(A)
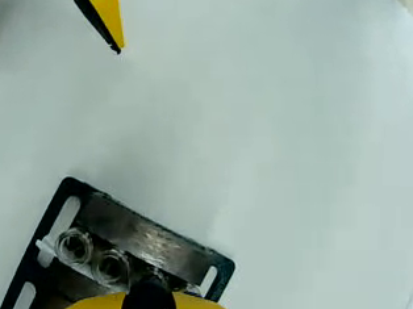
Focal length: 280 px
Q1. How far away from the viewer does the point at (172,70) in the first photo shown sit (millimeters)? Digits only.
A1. 221

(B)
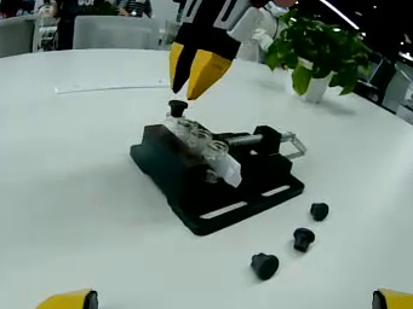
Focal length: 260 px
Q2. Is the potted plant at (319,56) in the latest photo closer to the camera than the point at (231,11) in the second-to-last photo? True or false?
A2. False

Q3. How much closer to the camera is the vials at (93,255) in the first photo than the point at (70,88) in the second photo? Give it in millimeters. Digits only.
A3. 321

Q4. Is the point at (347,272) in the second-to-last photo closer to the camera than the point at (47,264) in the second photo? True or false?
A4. False

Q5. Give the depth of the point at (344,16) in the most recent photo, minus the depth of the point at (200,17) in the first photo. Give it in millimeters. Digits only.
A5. 4008

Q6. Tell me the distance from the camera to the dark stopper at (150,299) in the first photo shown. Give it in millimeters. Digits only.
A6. 116

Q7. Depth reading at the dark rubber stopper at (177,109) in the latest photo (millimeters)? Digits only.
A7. 243

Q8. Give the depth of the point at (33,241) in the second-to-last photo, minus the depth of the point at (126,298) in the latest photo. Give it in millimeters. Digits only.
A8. 30

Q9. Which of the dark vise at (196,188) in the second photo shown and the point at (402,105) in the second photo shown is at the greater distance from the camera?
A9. point at (402,105) in the second photo shown

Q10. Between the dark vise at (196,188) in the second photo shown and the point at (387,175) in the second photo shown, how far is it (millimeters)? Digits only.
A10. 399

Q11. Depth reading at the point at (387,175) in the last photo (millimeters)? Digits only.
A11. 399

